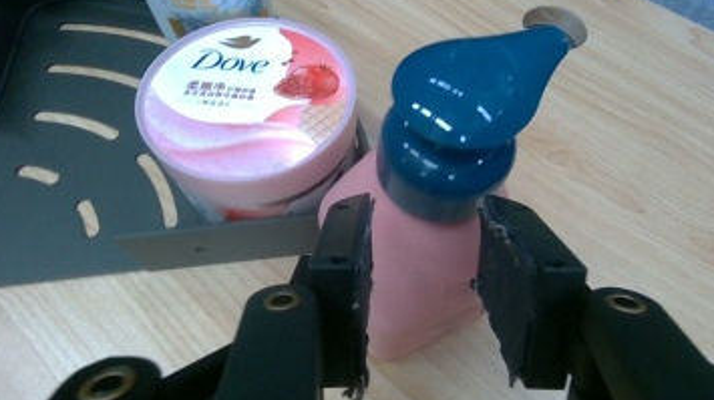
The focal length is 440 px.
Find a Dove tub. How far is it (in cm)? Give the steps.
Pixel: (246, 119)
Edge pixels: (137, 119), (354, 119)
Span in the image = 354 − 137 = 217 px
Real span ≈ 9.2 cm
Depth = focal length × real span ÷ span in the image = 440 × 9.2 ÷ 217 = 18.7 cm
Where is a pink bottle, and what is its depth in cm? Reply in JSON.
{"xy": [467, 81], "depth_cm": 10.3}
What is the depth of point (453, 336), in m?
0.219
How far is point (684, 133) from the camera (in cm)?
29.0
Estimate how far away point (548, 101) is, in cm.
29.7
